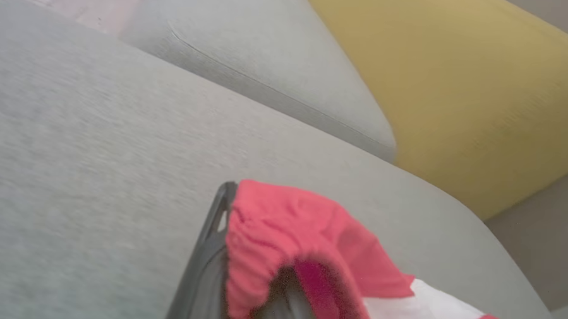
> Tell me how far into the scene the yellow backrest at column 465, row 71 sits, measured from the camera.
70.3 cm.
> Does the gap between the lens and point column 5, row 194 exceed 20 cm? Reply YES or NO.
NO.
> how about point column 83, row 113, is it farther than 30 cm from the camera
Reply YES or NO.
NO.
